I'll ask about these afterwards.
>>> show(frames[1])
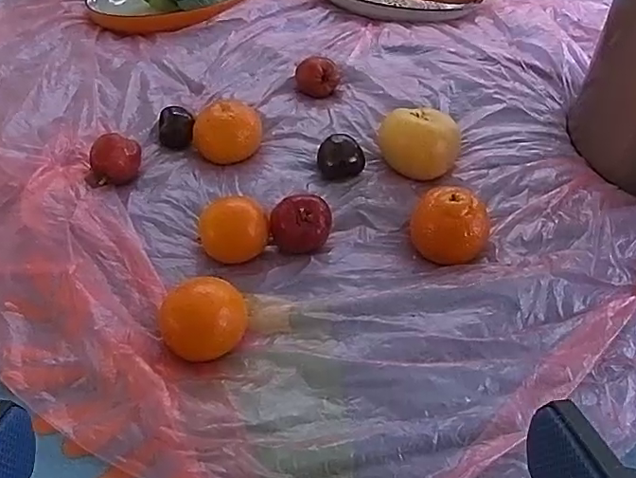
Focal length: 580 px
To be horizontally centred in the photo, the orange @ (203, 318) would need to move right.
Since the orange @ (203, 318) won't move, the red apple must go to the left in the image to meet it.
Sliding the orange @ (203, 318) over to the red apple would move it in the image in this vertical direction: up.
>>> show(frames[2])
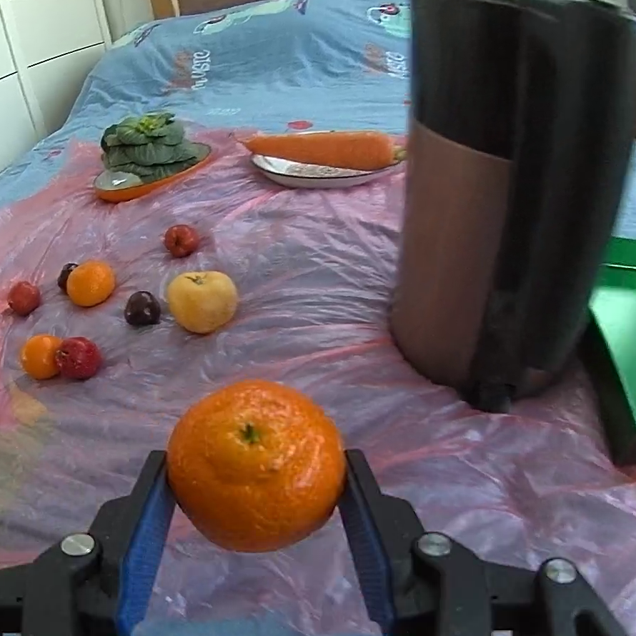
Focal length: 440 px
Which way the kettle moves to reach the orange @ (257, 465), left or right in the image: left.
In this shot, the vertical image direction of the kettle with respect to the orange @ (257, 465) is up.
